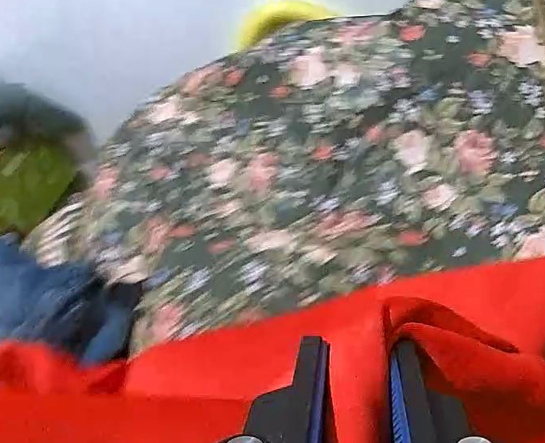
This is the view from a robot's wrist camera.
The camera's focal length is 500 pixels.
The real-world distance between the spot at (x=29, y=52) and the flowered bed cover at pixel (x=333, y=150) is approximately 148.8 cm.
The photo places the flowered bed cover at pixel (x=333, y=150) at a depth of 56.8 cm.
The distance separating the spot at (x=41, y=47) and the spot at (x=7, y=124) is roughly 28.9 cm.
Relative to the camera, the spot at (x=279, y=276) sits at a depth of 42.6 cm.
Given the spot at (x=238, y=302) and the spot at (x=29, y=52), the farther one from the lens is the spot at (x=29, y=52).
